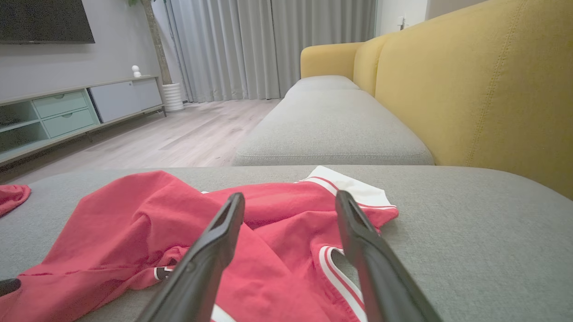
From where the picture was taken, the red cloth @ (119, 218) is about 24 cm away.
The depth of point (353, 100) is 111 cm.
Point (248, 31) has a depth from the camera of 358 cm.
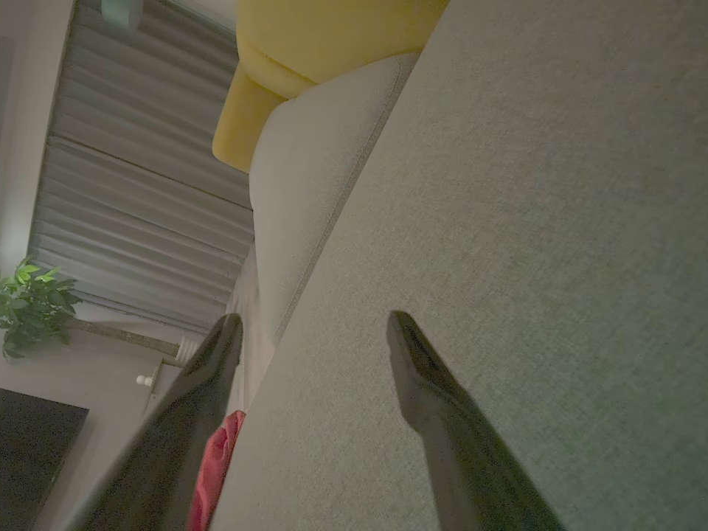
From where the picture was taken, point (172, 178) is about 353 cm away.
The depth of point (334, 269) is 37 cm.
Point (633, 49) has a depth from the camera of 17 cm.
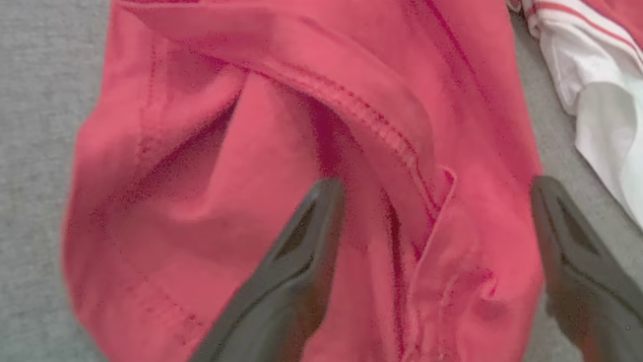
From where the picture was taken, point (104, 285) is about 12 cm away.
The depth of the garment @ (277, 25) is 12 cm.
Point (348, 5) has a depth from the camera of 13 cm.
